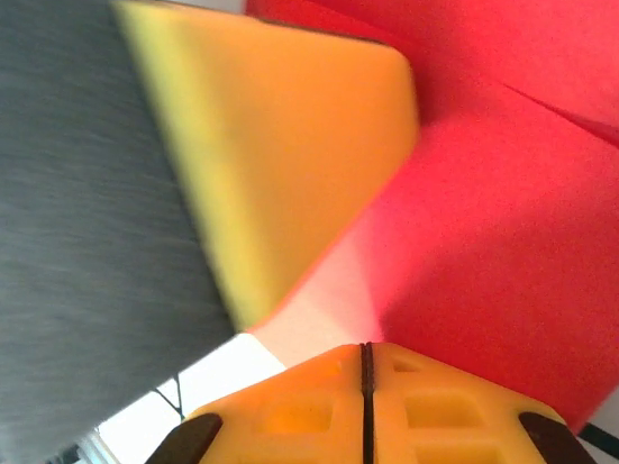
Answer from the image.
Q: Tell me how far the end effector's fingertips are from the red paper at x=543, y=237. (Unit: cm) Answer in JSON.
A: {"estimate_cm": 4.7}
